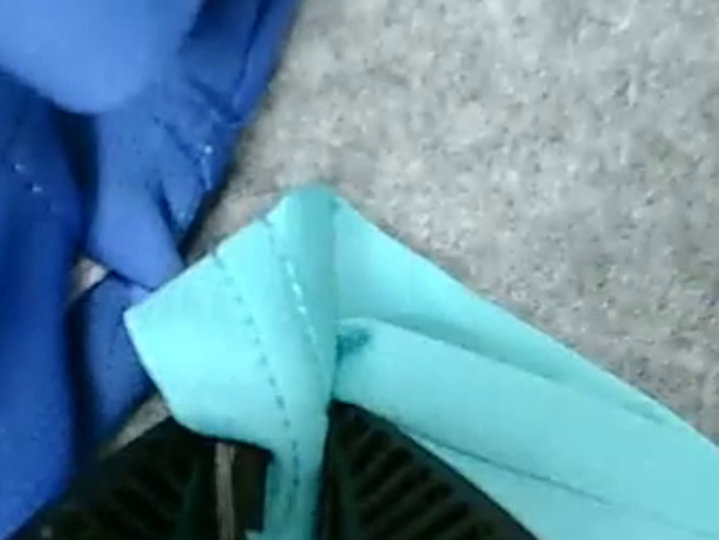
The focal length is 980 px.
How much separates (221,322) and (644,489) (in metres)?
0.06

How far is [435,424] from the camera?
0.13 m

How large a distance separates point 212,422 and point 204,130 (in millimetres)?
35

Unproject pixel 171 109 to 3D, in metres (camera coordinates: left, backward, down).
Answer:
(0.022, -0.115, -0.019)

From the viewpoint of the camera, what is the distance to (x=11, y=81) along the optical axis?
4.15 inches

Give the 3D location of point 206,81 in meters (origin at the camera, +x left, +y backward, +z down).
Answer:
(0.018, -0.116, -0.023)

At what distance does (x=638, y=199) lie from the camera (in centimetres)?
13.7

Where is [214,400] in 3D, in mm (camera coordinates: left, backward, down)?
(17, -117, 16)

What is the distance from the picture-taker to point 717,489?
13.9 cm

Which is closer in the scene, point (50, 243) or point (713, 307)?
point (50, 243)

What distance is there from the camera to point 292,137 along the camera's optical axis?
0.423 feet

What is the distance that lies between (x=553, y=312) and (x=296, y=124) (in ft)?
0.15

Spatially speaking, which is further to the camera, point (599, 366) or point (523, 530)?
point (599, 366)

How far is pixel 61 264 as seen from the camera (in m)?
0.12

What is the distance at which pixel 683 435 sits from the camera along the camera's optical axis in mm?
138

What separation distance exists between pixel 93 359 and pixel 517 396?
55mm

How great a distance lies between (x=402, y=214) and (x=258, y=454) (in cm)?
3.8

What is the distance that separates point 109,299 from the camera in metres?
0.12

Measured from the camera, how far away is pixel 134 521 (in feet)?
0.33

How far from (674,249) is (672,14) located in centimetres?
3.2

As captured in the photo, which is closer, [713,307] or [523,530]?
[523,530]
